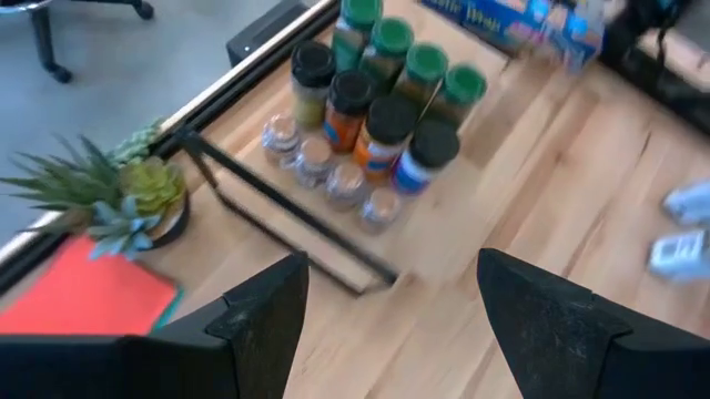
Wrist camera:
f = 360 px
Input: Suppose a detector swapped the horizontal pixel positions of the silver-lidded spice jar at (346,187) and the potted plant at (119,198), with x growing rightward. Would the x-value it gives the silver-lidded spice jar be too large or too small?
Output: too small
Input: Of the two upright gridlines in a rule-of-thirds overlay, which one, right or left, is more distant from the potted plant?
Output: right
